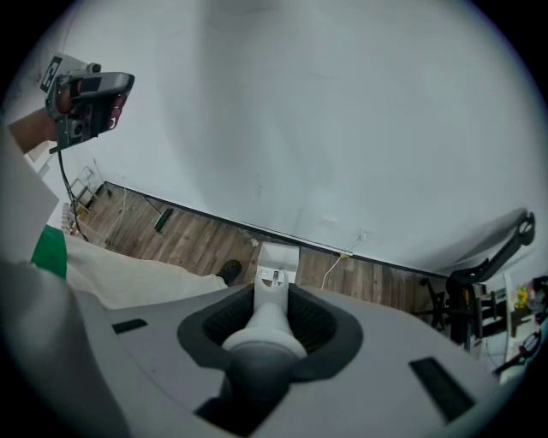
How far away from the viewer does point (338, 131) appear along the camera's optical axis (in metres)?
0.315

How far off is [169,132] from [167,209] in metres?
0.942

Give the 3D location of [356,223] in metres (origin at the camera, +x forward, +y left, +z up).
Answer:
(0.597, -0.426, -0.010)

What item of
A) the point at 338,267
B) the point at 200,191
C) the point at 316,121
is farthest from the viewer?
the point at 338,267

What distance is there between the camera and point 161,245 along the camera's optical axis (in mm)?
933

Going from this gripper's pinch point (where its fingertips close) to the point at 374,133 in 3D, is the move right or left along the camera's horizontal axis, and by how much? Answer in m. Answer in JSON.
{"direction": "right", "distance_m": 0.302}

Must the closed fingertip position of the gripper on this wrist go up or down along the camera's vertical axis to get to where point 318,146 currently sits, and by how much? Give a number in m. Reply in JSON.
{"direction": "up", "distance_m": 0.299}

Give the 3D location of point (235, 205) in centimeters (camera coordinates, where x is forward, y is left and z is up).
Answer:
(79.9, 23.8, 10.2)

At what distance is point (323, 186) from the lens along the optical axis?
1.637 ft

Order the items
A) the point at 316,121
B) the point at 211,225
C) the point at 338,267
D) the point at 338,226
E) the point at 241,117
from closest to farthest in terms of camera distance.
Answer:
1. the point at 316,121
2. the point at 241,117
3. the point at 338,226
4. the point at 338,267
5. the point at 211,225

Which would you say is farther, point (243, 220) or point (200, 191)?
point (243, 220)

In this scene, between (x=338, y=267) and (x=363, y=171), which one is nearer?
(x=363, y=171)

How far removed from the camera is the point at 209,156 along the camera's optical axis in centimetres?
53.5

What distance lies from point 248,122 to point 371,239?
0.843 meters

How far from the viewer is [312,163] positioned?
43.4 cm

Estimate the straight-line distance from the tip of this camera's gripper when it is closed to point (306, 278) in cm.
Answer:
83.3

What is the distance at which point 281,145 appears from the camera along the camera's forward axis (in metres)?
0.411

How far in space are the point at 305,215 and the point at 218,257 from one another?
0.689m

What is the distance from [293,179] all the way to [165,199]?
1329mm

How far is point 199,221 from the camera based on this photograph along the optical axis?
1.062 metres

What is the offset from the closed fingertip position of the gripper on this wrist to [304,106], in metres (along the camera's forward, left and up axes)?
(0.182, -0.094, 0.380)

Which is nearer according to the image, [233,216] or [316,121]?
[316,121]

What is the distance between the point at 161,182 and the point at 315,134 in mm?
1178

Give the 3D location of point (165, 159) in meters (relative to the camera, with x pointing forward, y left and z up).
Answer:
(0.617, 0.667, 0.387)

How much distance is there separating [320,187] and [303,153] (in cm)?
16.2

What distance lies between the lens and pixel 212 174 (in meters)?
0.624

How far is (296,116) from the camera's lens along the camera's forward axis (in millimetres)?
319
